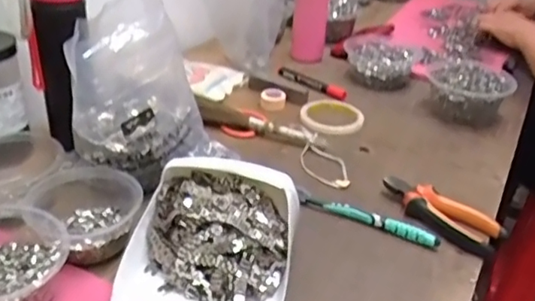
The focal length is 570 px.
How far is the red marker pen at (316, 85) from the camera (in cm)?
97.6
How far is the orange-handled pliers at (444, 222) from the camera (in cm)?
66.8
